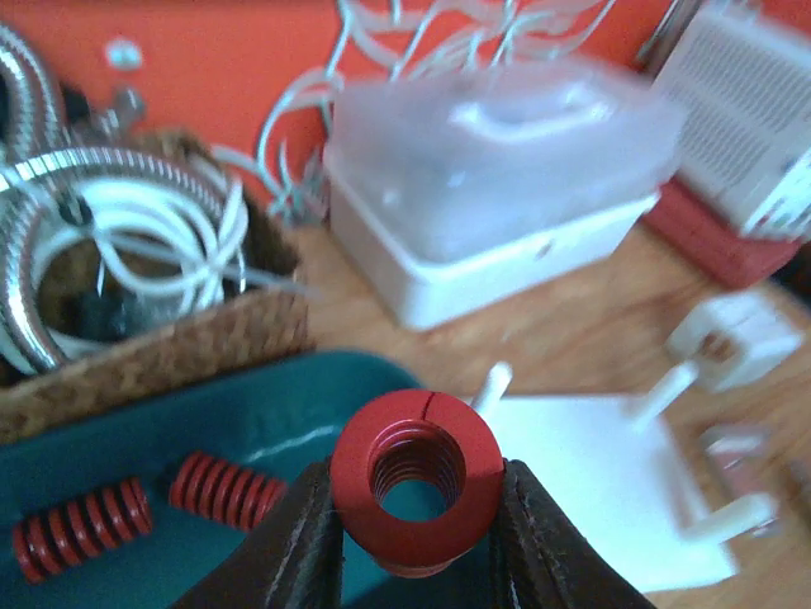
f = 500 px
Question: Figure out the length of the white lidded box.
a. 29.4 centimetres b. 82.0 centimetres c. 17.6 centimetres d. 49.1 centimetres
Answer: a.

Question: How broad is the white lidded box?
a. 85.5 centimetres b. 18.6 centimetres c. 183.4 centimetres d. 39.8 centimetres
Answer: b.

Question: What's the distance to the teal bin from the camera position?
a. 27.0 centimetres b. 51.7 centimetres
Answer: a.

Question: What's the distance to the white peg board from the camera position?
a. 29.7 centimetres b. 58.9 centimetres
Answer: a.

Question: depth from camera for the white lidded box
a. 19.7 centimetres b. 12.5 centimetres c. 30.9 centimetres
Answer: c.

